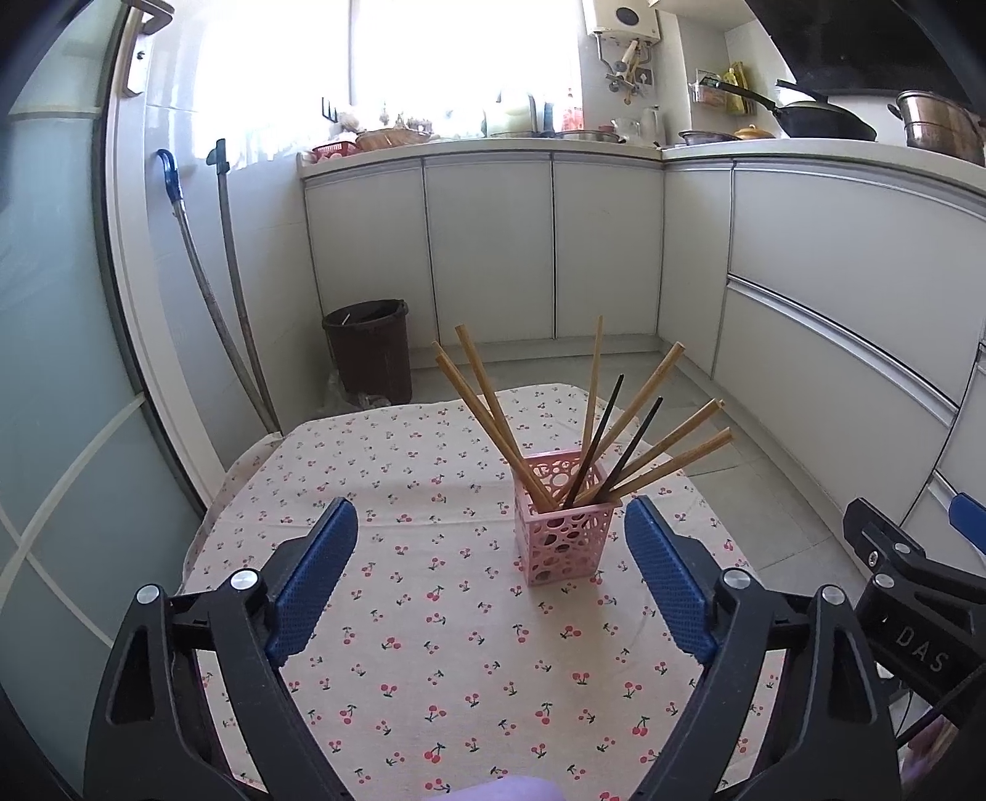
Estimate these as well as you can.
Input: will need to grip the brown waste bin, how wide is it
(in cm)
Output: about 22.4 centimeters
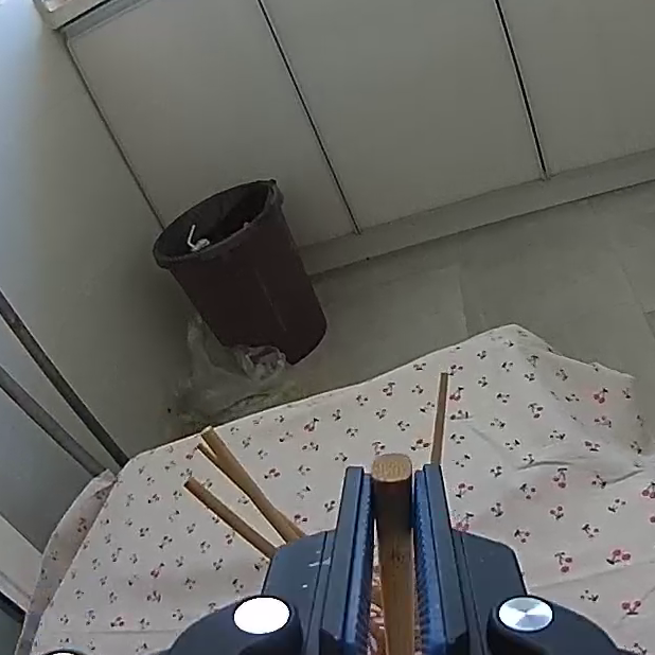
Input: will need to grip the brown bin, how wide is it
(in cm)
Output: about 21.1 centimeters
